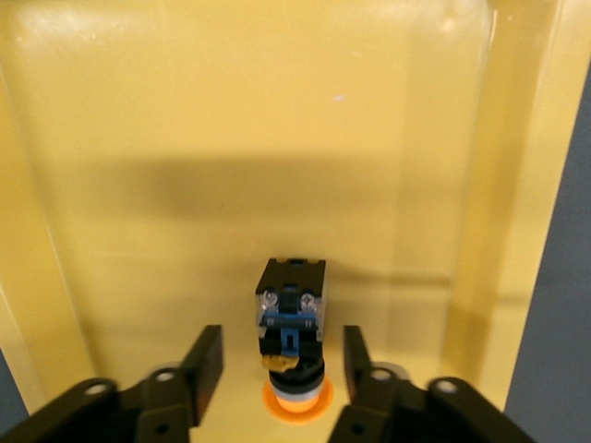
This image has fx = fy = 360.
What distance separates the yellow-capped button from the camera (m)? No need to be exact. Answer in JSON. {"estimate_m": 0.15}
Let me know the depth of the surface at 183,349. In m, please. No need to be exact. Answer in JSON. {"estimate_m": 0.22}
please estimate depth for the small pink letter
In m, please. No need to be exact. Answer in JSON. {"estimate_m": null}
